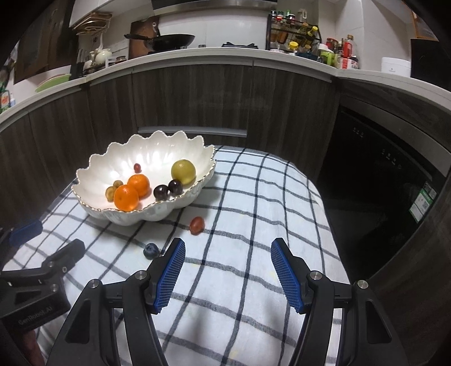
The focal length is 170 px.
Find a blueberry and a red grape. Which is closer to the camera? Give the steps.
Blueberry: at (151, 250), depth ~ 20.3 cm
Red grape: at (196, 225), depth ~ 24.4 cm
Depths: 20.3 < 24.4
Closer to the camera: blueberry
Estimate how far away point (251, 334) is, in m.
0.14
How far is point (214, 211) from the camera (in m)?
0.28
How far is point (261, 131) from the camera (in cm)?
75.3
